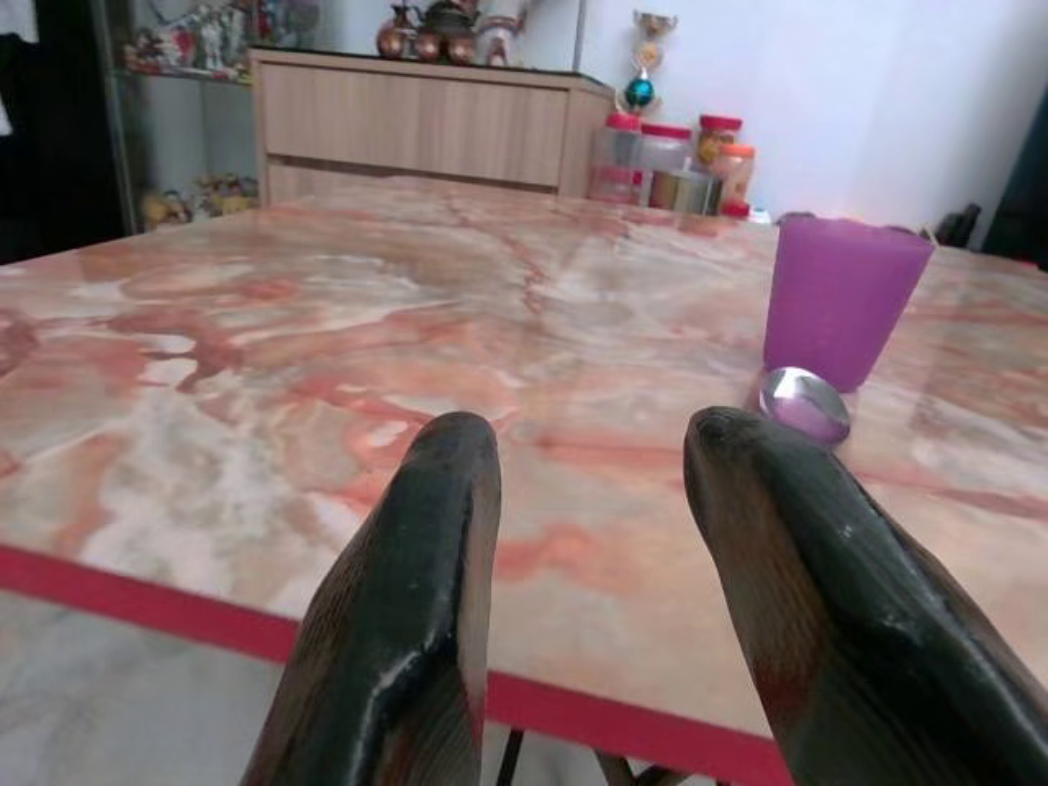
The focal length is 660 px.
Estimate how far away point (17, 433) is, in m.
0.23
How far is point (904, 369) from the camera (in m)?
0.39
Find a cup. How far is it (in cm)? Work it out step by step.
Location: (845, 274)
Endpoints: (773, 279), (896, 319)
Size in the image = sqrt((896 - 773)**2 + (319 - 279)**2) = 129 px
True size ~ 5.9 cm
Distance from the camera = focal length * true size / size in the image = 660 * 5.9 / 129 = 30.2 cm
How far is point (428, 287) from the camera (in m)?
0.45
